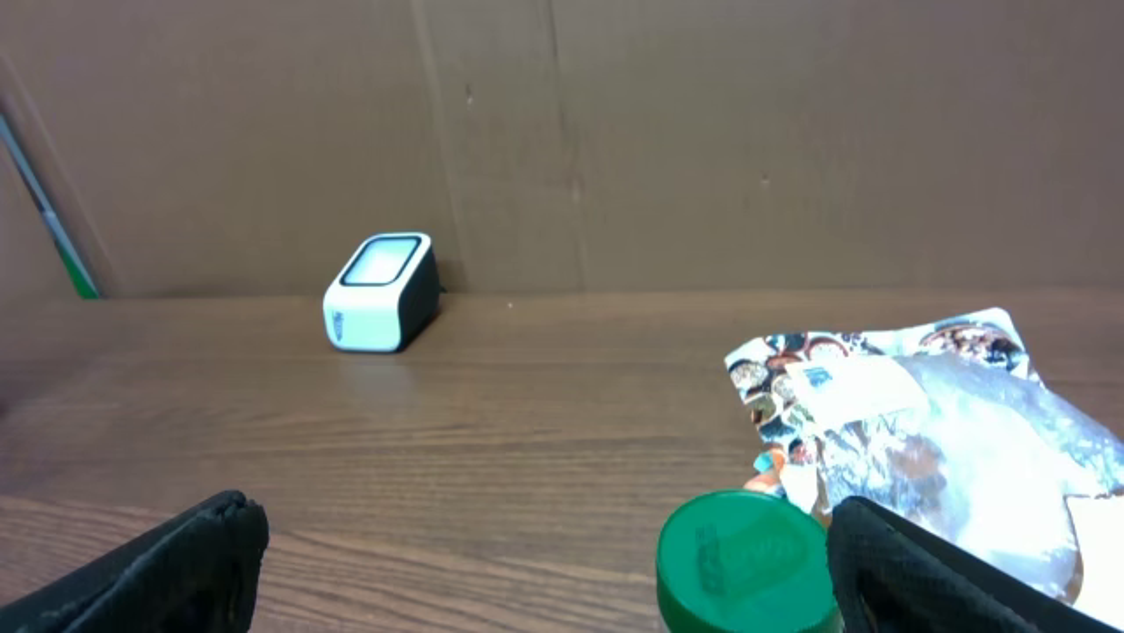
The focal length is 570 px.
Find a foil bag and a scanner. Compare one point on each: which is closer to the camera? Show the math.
Foil bag: pixel (914, 431), depth ≈ 24.5 cm
Scanner: pixel (380, 292), depth ≈ 57.1 cm
Comparison: 24.5 < 57.1
Closer to the camera: foil bag
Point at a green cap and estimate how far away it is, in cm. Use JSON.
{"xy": [743, 563], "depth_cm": 20.4}
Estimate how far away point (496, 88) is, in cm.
59.8
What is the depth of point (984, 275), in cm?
54.7
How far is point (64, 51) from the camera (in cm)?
73.7
